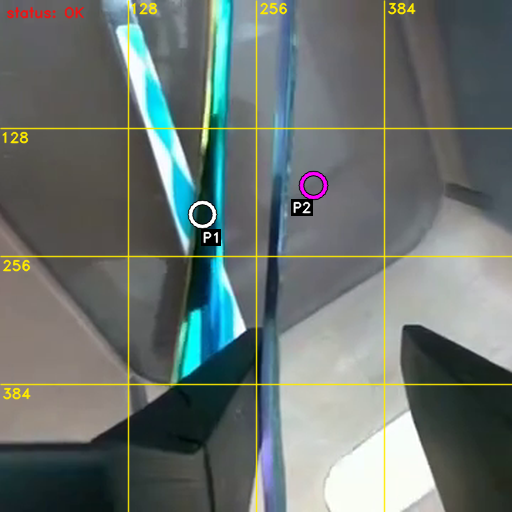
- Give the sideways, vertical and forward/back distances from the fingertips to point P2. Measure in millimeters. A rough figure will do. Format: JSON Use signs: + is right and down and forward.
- {"right_mm": -2, "down_mm": -28, "forward_mm": 46}
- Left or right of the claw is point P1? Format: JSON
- {"value": "left"}
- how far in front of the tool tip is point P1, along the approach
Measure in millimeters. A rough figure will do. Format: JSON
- {"value_mm": 25}
